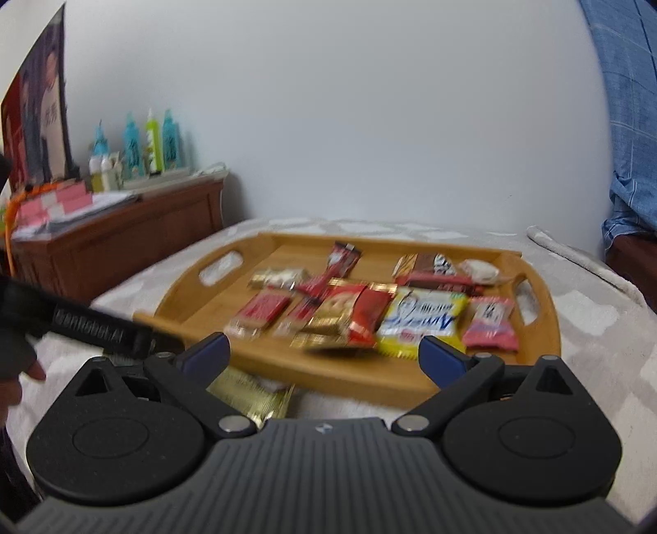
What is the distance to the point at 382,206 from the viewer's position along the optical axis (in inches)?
27.04

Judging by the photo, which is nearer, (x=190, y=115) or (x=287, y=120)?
(x=287, y=120)

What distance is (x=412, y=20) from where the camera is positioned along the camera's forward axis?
0.491m

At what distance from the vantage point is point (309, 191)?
0.736m

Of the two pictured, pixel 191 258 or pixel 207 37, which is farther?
pixel 207 37

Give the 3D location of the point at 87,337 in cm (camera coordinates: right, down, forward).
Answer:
(-11.5, 3.7, 11.3)

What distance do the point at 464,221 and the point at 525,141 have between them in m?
0.233

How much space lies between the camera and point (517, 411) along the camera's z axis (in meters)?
0.053

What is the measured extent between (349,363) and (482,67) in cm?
63.3

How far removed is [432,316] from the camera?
9.14 inches

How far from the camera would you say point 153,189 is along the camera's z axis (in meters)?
0.543

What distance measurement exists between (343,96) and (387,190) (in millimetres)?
238

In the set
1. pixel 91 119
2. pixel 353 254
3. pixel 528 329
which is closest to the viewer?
pixel 528 329

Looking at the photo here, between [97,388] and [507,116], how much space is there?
0.719 metres

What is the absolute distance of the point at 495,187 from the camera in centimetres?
57.7

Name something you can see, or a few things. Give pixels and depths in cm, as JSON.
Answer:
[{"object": "gold wrapper", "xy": [250, 394], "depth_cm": 19.2}, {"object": "brown wooden cabinet", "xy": [122, 246], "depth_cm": 48.1}, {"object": "wooden tray", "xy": [197, 304], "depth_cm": 30.2}]

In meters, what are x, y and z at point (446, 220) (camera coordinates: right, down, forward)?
(0.272, -0.093, 0.645)

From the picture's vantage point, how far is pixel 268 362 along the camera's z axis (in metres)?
0.200
